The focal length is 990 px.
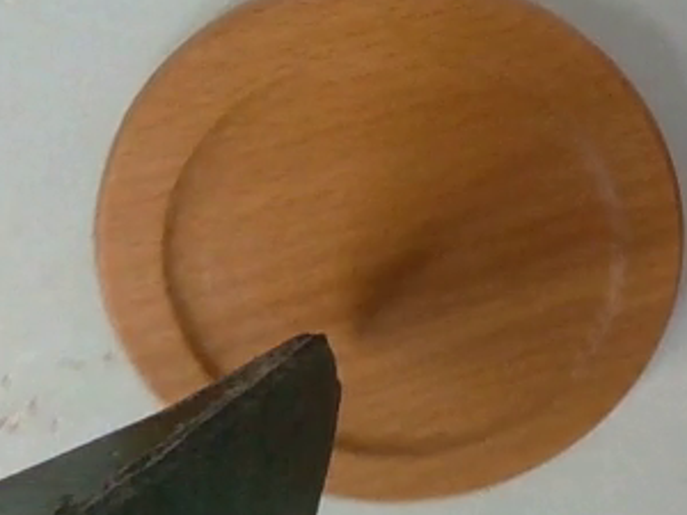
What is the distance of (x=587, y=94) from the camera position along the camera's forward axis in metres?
0.14

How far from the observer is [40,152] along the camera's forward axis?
15.9cm

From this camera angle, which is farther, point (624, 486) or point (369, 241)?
point (624, 486)

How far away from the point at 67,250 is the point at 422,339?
0.06m

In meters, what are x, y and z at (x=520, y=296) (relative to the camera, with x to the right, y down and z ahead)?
(0.029, 0.006, 0.158)

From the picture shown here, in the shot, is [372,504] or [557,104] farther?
[372,504]

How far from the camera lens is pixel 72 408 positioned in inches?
7.01

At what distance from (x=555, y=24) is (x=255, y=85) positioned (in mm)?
44

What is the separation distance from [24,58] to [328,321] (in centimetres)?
5.7

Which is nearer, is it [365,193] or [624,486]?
[365,193]

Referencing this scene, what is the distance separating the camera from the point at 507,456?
6.73 inches

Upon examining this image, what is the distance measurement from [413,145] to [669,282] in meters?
0.05

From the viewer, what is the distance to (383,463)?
17.3cm

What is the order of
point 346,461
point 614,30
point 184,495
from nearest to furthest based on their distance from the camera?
point 184,495
point 614,30
point 346,461

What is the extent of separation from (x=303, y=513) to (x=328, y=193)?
47 millimetres

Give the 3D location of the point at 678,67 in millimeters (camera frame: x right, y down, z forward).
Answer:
(51, -30, 145)

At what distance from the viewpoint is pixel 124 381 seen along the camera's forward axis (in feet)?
0.57

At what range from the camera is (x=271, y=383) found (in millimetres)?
126

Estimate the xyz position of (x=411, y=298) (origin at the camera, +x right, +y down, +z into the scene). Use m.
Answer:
(0.011, 0.007, 0.160)

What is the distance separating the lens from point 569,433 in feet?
0.55

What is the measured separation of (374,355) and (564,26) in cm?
6.1

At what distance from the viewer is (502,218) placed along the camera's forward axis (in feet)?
0.50

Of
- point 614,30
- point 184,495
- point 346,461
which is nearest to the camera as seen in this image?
point 184,495
